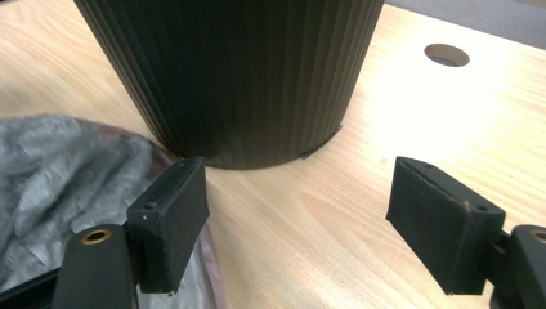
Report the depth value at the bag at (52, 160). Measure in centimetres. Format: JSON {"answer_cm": 18.7}
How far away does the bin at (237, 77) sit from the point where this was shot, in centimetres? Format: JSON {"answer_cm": 15.0}
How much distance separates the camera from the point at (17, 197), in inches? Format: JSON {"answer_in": 7.3}
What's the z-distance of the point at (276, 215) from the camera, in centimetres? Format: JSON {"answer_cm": 19.6}
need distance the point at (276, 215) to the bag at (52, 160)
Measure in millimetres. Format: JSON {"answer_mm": 156}
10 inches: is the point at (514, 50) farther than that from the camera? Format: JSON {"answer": true}
